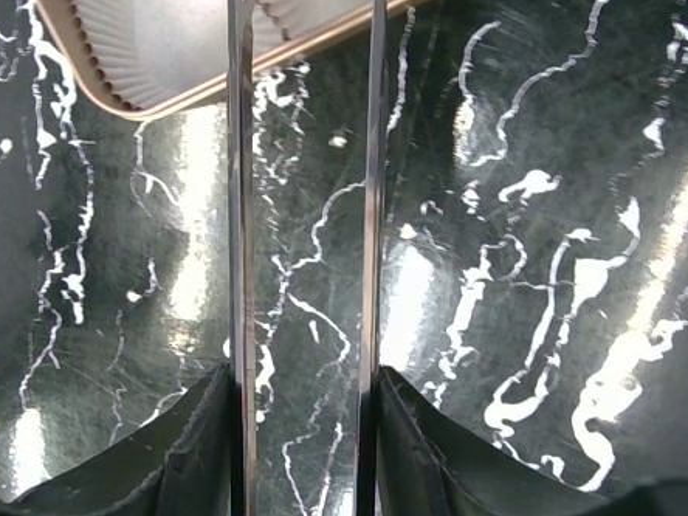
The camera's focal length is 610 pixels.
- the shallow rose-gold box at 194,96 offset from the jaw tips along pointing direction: 0.102 meters
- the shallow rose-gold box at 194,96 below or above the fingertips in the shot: above
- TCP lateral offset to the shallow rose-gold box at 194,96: 0.036 meters to the left
